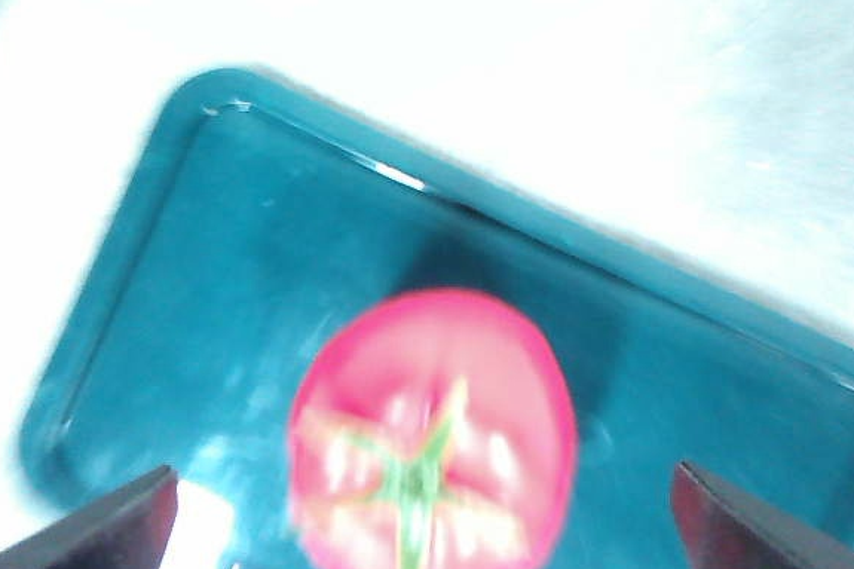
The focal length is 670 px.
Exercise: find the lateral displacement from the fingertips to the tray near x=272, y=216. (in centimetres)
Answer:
left 5.0
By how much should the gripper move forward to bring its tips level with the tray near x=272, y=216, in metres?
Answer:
0.110
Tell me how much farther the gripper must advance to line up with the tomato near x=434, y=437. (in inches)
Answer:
1.0
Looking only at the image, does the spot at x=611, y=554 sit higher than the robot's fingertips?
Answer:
no
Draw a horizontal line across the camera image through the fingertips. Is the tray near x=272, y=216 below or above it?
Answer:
above
